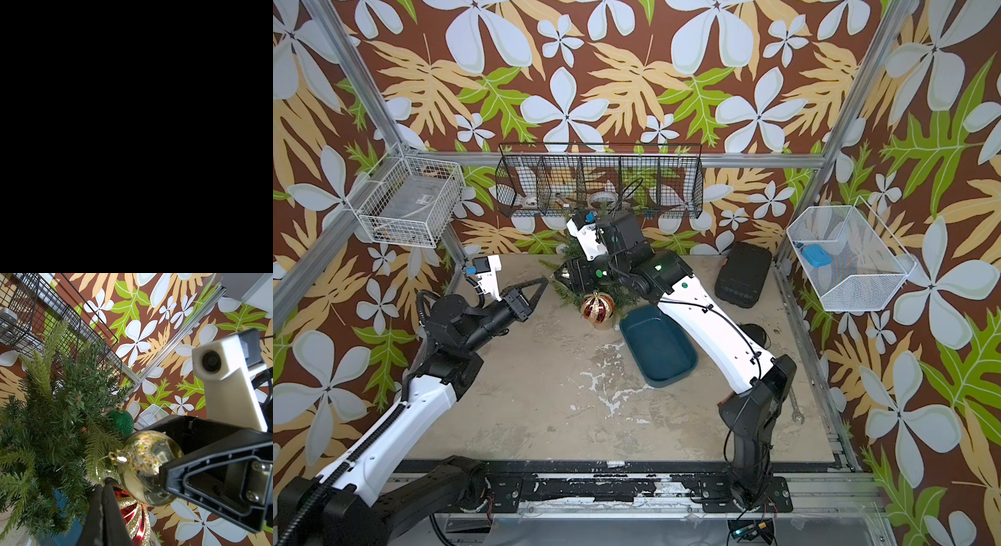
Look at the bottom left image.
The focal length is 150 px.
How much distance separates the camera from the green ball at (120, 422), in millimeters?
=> 269 mm
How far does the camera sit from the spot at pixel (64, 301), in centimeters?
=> 36.2 cm
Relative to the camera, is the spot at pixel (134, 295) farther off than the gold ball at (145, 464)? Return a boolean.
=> True
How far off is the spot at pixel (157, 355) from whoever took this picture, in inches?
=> 34.9 in
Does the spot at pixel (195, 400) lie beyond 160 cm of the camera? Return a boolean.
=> False
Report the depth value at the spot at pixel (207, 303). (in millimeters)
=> 845 mm
